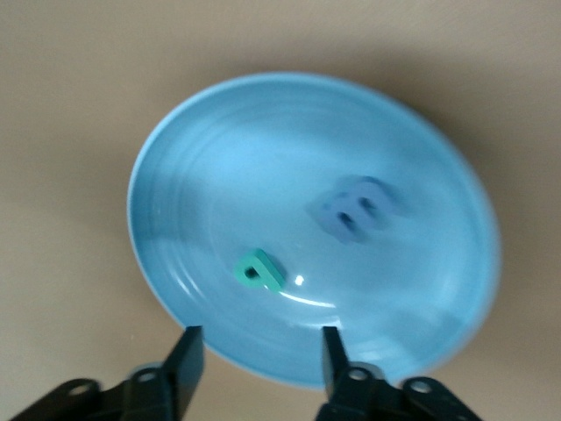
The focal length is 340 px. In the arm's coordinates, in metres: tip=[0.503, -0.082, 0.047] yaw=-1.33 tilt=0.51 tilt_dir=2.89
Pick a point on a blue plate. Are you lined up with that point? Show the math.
Blue plate: pixel (238, 173)
Spot straight below the gripper: (289, 269)
Offset right in the image ≈ -0.029 m
Offset up in the image ≈ 0.061 m
Image right, in the arm's axes = (cos(yaw), sin(yaw)) = (cos(-1.33), sin(-1.33)) = (0.238, -0.971)
Image up, in the arm's axes = (-sin(yaw), cos(yaw)) = (0.971, 0.238)
Move = offset right × image right + offset up × image up = -0.029 × (0.238, -0.971) + 0.061 × (0.971, 0.238) = (0.052, 0.043) m
New position = tip + move = (0.503, -0.082) + (0.052, 0.043) = (0.555, -0.039) m
Distance to move = √(0.052² + 0.043²) = 0.067 m
Lined up (within 0.02 m)? 0.067 ≥ 0.02, so no
